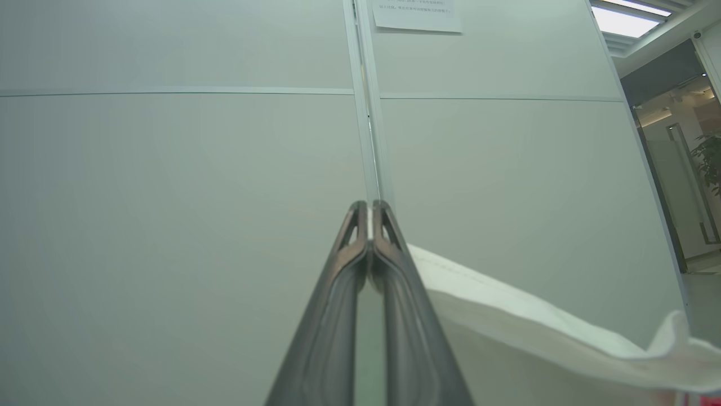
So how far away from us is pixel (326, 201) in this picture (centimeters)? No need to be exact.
68 centimeters.

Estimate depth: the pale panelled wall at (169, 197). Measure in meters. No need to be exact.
0.62 meters.

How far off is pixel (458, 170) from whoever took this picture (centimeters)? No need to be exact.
78 centimeters.

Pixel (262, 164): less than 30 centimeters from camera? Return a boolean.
False

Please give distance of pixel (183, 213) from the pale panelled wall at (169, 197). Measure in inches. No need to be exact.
2 inches.

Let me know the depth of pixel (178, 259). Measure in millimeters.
587 millimeters.

